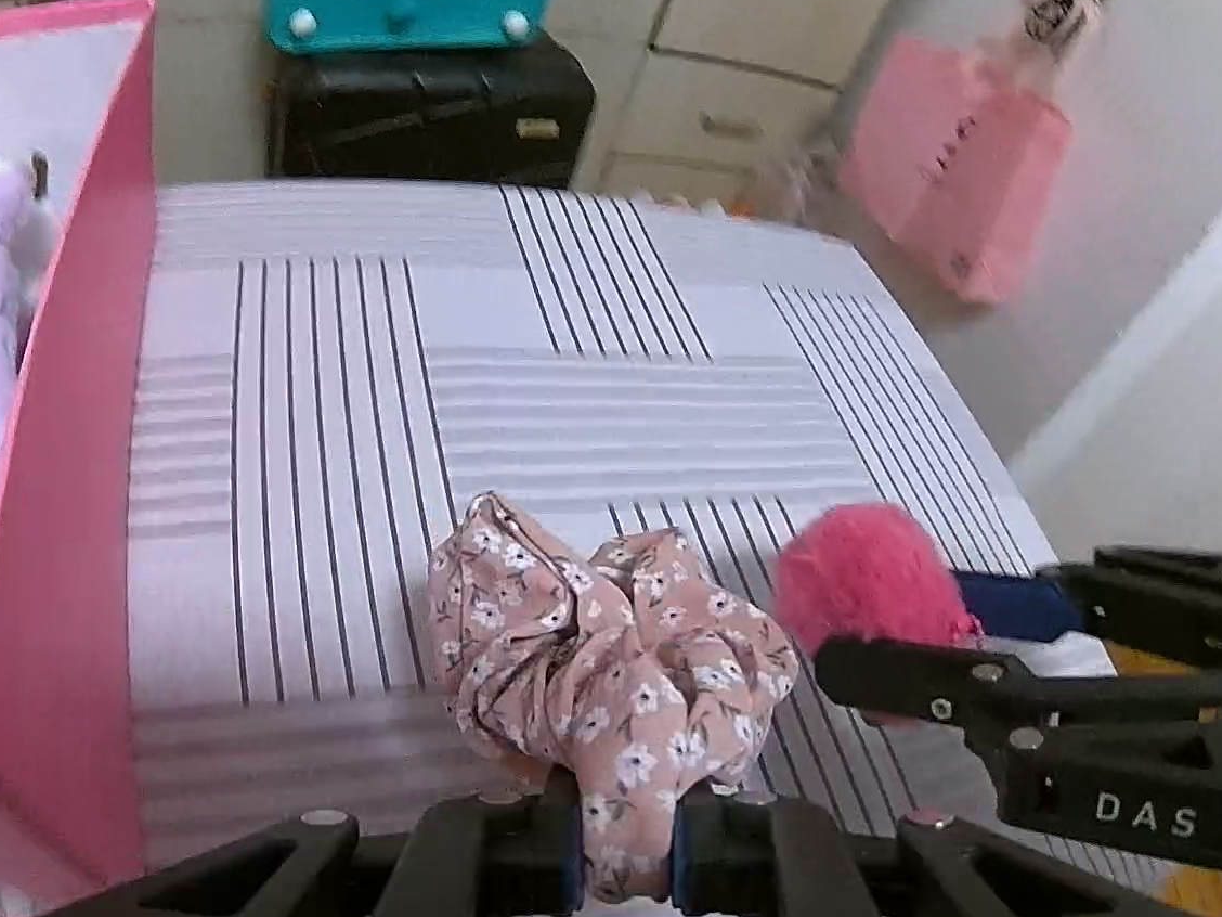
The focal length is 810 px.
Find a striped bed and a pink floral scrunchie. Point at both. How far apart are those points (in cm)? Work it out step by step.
Striped bed: at (417, 360), depth ≈ 28.6 cm
Pink floral scrunchie: at (601, 663), depth ≈ 13.3 cm
Gap across the image ≈ 11.7 cm
Depth gap = 28.6 − 13.3 = 15.3 cm
Total distance = √(gap across the image² + depth gap²) = √(11.7² + 15.3²) = 19.3 cm
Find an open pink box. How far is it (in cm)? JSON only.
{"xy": [70, 468], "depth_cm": 14.1}
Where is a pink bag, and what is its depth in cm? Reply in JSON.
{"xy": [959, 176], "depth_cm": 81.2}
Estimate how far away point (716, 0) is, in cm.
88.7
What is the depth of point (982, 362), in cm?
90.9
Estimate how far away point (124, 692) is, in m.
0.179
